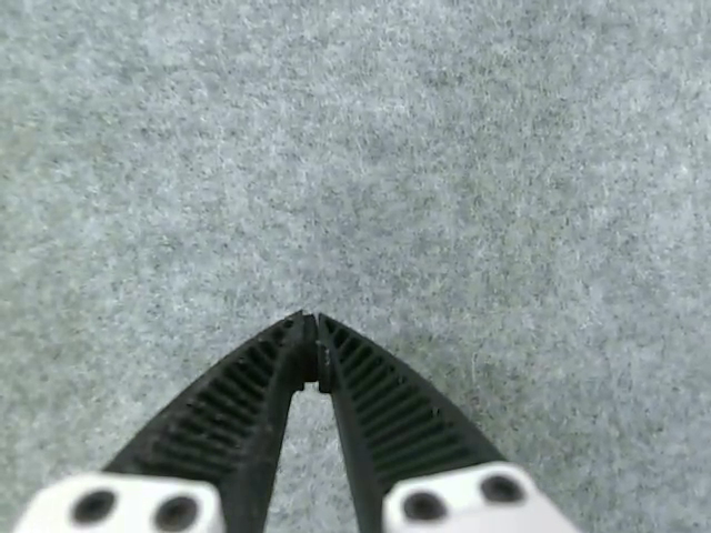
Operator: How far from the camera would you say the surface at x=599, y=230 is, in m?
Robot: I'd say 0.169 m.
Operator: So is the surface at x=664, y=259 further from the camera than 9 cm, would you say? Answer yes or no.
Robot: Yes
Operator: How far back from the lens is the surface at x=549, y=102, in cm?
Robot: Close to 16.8 cm.
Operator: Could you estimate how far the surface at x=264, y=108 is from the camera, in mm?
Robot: I'd estimate 156 mm.
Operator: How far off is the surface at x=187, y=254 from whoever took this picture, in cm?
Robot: Looks like 15.2 cm.
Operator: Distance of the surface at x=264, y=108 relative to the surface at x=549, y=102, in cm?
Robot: About 9.4 cm apart.
